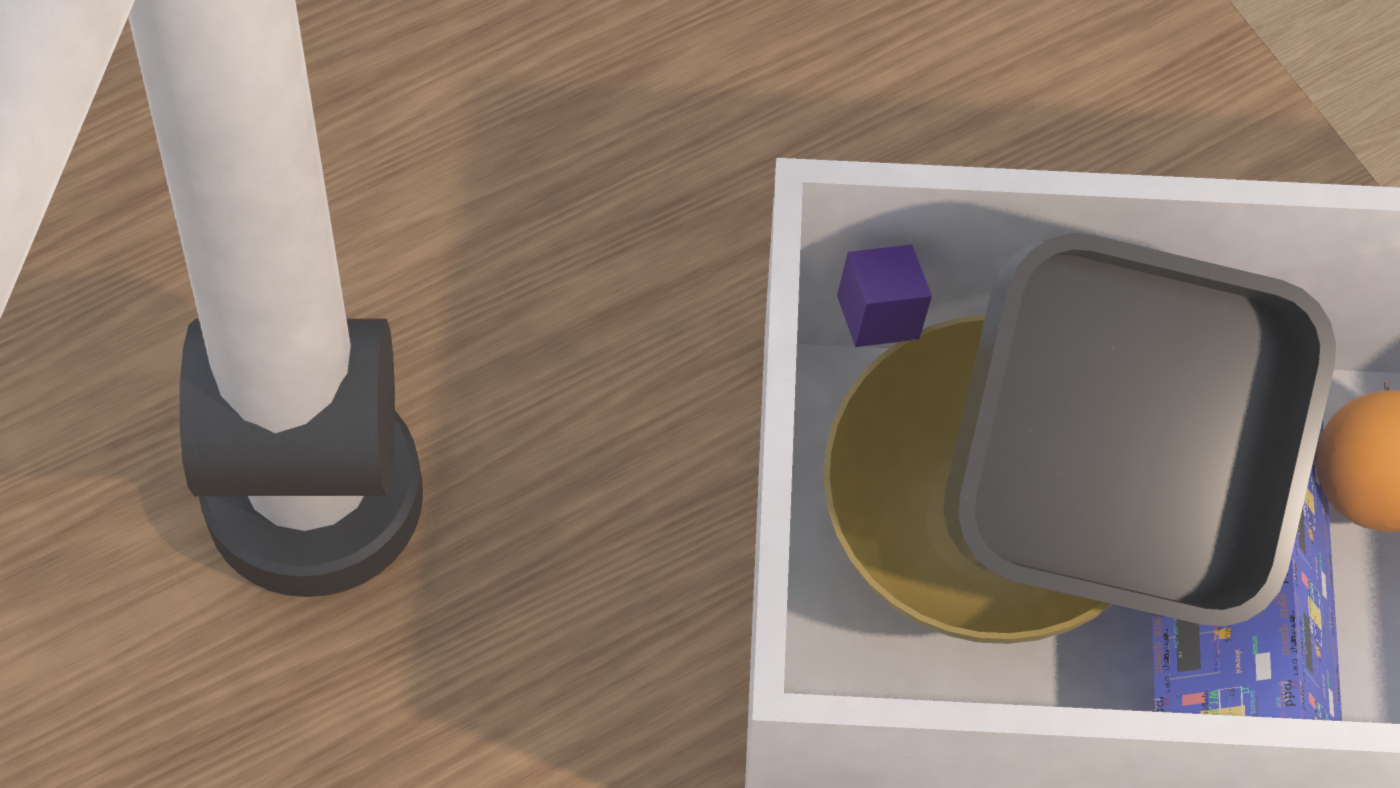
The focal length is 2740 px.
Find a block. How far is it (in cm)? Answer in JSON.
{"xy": [884, 295], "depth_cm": 137.7}
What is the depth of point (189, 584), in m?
1.445
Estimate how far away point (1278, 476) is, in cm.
132.6
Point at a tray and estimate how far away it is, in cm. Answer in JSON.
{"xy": [1140, 428], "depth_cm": 134.1}
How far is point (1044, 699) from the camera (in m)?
1.417
